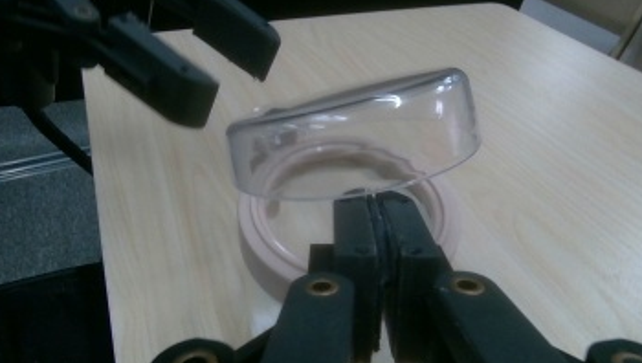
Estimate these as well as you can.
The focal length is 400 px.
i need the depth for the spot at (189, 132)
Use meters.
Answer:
0.321 m
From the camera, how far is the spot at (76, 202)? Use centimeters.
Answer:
111.6 cm
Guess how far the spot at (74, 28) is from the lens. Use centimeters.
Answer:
13.6 cm
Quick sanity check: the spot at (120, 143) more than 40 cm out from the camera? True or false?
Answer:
false
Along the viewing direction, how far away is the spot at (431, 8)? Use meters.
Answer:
0.573 m
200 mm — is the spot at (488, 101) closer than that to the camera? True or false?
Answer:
false
